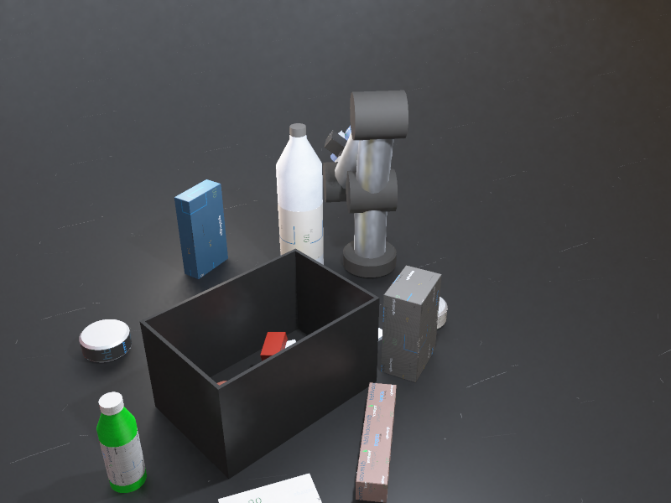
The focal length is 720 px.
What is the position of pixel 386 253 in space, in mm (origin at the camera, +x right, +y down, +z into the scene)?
(104, 4, 1471)

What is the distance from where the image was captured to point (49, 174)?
1.88 m

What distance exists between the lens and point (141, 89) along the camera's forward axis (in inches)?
96.30

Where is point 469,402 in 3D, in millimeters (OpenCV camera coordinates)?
(214, 242, 1151)

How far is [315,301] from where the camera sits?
1.23m

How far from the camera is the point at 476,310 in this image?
136.2 cm

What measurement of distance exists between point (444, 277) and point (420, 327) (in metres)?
0.34

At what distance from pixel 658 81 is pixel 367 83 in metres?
1.01

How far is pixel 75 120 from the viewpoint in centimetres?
220.4

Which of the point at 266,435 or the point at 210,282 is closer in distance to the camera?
the point at 266,435

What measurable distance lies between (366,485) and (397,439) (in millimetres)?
127

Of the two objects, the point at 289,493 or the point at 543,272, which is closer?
the point at 289,493

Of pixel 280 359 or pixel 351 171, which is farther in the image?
pixel 351 171

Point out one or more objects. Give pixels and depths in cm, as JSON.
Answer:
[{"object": "box", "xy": [376, 443], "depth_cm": 102.8}, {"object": "bottle", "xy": [300, 196], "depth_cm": 135.7}]

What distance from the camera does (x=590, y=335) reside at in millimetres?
1296

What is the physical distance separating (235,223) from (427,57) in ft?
4.63

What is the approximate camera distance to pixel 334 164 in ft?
4.83

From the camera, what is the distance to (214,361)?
1.19 m
